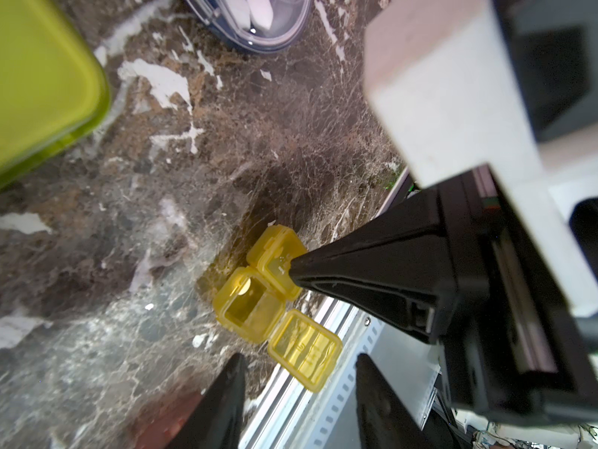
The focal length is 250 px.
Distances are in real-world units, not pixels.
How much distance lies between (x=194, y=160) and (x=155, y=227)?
35 mm

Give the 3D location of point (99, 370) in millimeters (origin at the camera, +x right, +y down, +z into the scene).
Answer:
(-89, 61, 112)

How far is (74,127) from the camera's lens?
0.076 metres

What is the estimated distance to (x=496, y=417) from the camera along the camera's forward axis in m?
0.087

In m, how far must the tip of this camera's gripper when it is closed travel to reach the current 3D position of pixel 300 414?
0.172

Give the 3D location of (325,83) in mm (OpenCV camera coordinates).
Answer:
(18, -91, 173)

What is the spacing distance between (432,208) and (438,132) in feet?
0.213

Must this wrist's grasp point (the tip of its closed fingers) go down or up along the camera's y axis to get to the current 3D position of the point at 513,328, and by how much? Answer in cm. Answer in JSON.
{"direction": "up", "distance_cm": 1.9}

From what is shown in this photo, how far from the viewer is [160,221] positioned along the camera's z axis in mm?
118

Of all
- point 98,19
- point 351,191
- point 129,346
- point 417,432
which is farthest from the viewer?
point 351,191

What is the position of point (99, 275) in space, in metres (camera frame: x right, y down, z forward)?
(-0.083, 0.020, 0.105)

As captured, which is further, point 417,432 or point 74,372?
point 74,372

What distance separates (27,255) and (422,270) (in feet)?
0.467

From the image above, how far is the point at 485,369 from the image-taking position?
0.085m

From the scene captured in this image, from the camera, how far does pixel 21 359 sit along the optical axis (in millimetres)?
94

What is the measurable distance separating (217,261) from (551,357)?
5.43 inches

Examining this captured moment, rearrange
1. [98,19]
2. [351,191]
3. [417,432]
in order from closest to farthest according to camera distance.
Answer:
[417,432] < [98,19] < [351,191]

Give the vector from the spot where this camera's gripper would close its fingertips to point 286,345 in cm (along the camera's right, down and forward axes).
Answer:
(-0.7, 1.4, 4.8)

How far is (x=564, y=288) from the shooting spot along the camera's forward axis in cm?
6.8

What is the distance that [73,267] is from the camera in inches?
3.90

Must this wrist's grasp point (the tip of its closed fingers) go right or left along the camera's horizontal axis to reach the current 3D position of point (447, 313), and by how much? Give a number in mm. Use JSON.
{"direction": "right", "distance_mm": 57}

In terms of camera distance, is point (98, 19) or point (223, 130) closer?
point (98, 19)

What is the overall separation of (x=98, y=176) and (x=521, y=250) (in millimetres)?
157

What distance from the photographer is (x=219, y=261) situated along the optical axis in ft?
0.469

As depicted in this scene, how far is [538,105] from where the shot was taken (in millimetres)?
39

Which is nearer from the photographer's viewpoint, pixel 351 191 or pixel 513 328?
pixel 513 328

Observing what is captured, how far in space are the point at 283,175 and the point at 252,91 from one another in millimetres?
49
